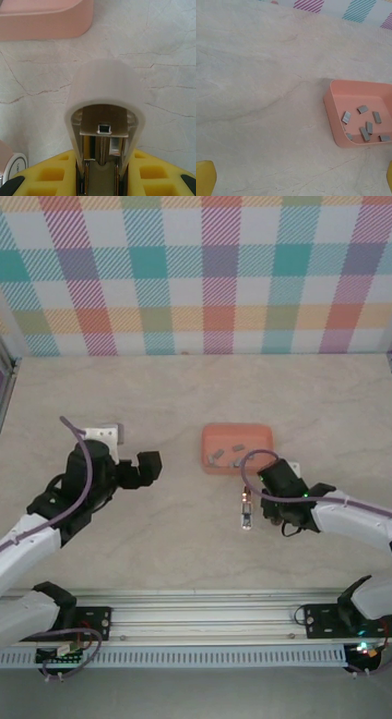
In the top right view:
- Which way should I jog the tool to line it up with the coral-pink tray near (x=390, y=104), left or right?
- Right!
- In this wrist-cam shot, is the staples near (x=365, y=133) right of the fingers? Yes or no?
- yes
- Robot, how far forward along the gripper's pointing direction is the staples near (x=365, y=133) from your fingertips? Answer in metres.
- It's 0.211 metres.
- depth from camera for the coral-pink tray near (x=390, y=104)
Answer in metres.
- That's 0.399 metres.
